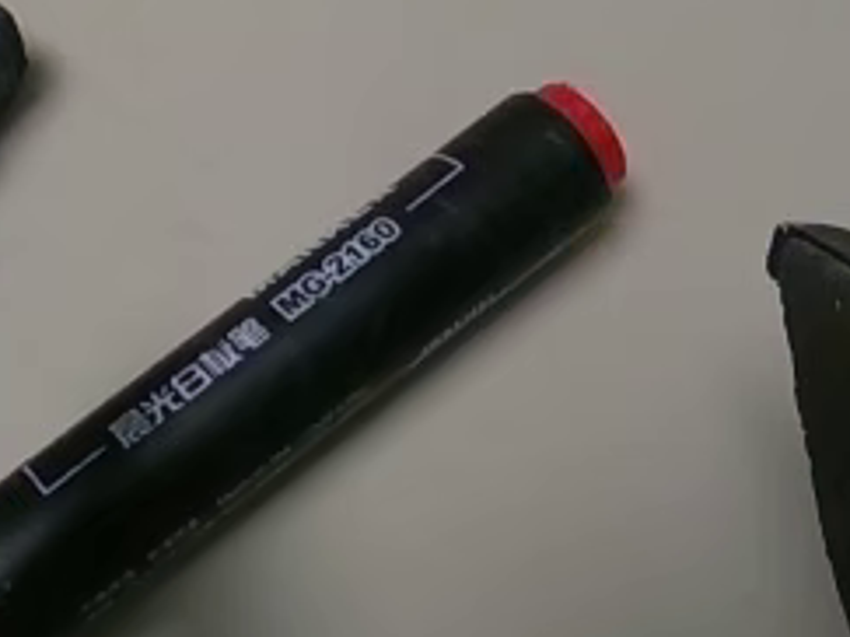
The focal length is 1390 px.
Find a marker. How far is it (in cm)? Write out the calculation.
Position in the image: (295, 358)
Edges: (182, 346), (283, 471)
Size in the image = √((283 - 182)² + (471 - 346)²) = 161 px
Real size ≈ 1.8 cm
Depth = focal length × real size / size in the image = 1390 × 1.8 / 161 = 15.5 cm
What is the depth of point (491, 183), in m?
0.161
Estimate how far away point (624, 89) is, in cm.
17.8
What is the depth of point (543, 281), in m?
0.170
